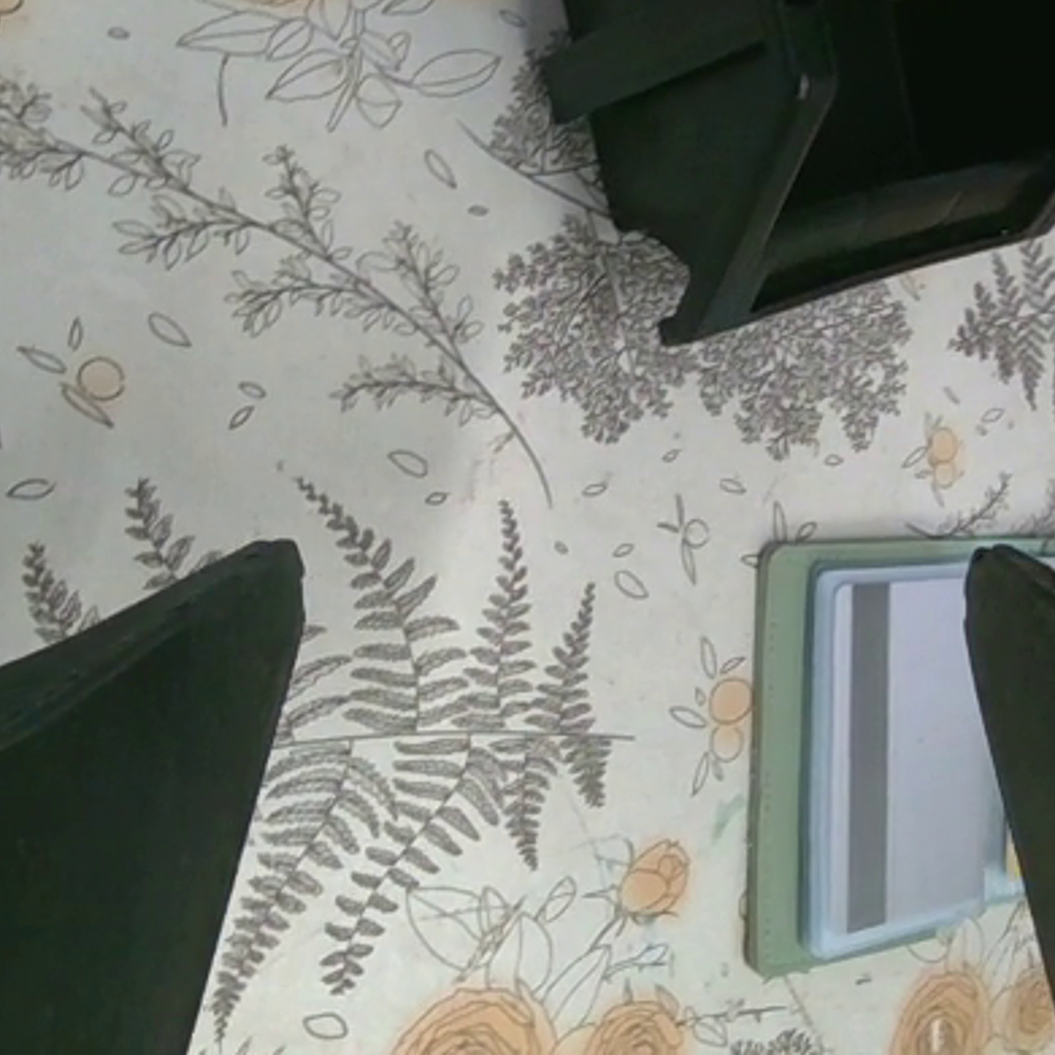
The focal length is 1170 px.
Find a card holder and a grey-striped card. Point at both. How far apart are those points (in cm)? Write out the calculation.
Card holder: pixel (785, 758), depth ~ 28.2 cm
Grey-striped card: pixel (921, 758), depth ~ 29.7 cm
Gap in the image plane ~ 3.7 cm
Depth gap = 29.7 - 28.2 = 1.5 cm
Straight-line distance = sqrt(gap in the image plane**2 + depth gap**2) = sqrt(3.7**2 + 1.5**2) = 4.0 cm
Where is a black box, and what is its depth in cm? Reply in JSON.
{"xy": [718, 55], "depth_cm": 20.4}
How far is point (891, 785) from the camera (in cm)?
29.2
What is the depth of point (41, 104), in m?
0.194
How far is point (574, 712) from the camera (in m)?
0.252
